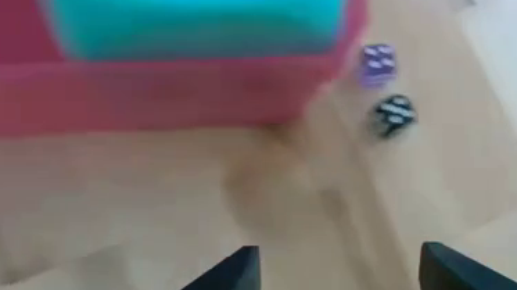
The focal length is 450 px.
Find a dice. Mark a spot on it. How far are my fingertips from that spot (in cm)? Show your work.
Where the fingertips would meet: pixel (350, 271), depth ≈ 10.9 cm
Dice: pixel (394, 117), depth ≈ 18.9 cm
Forward = object depth − fingertip depth = 18.9 − 10.9 = 8.0 cm
Right of the fingertips ≈ 2.6 cm
Down from the fingertips ≈ -5.1 cm
Total distance = √(forward² + right² + down²) = √(8.0² + 2.6² + (-5.1)²) = 9.8 cm
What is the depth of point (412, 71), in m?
0.206
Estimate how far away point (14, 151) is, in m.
0.175
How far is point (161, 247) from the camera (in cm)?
17.5
